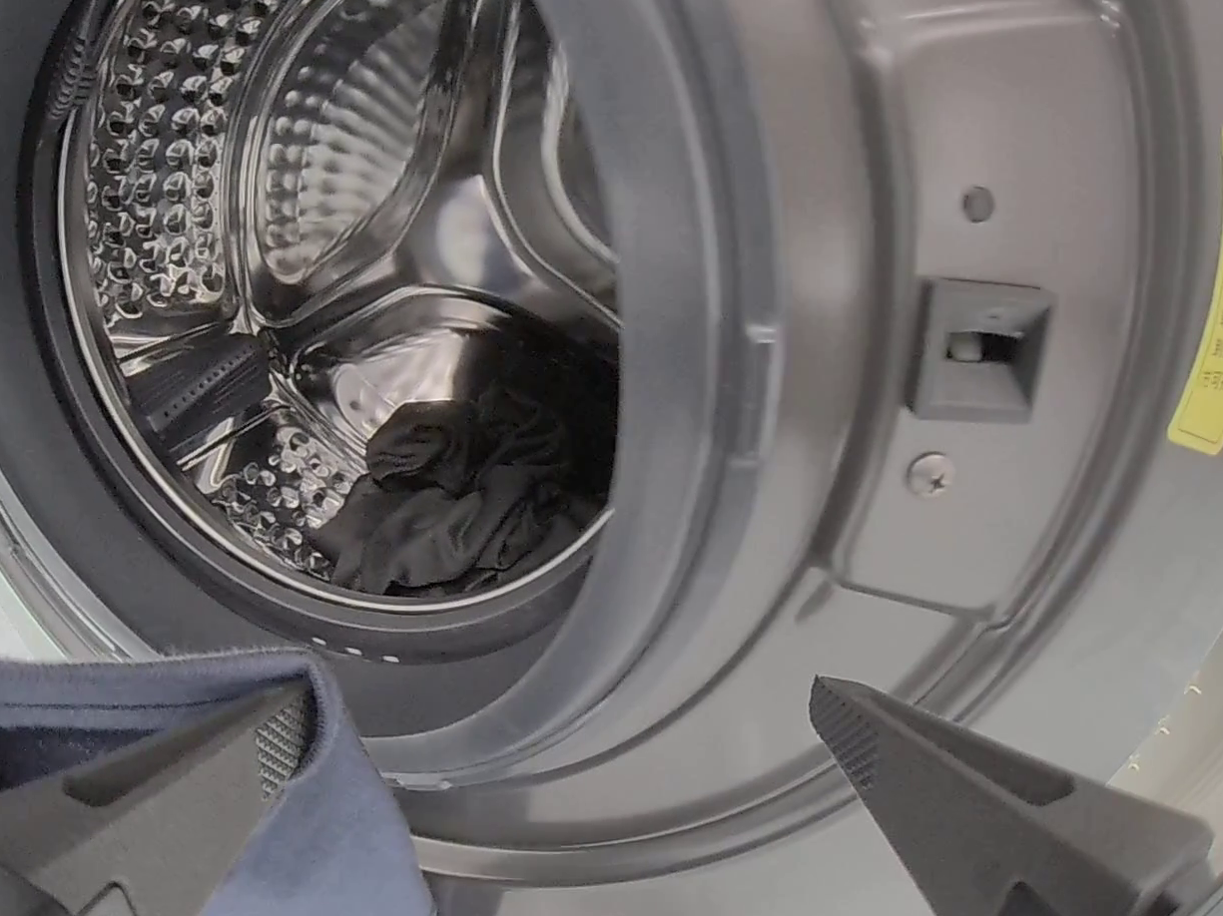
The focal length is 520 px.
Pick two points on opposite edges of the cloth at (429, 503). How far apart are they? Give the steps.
True size ≈ 18.9 cm
Edges: (320, 550), (573, 443)
Apparent size = √((573 − 320)² + (550 − 443)²) = 275 px
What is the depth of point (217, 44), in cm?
29.7
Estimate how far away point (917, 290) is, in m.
0.06
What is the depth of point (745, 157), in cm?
6.2
